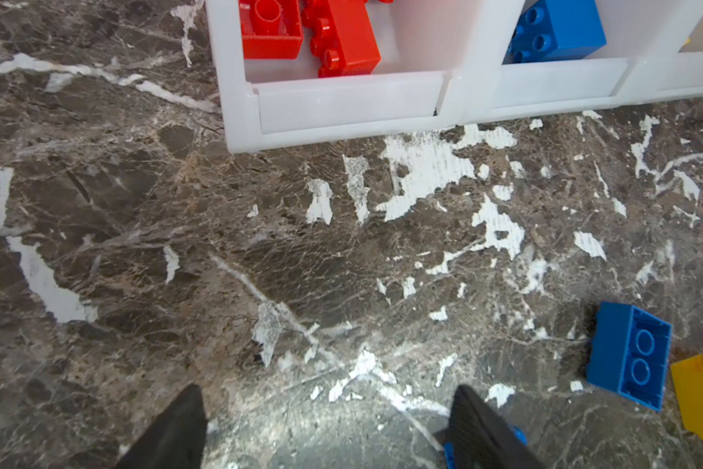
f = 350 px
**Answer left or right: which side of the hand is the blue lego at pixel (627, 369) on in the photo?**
right

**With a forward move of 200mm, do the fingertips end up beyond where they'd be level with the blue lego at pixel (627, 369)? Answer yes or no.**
yes

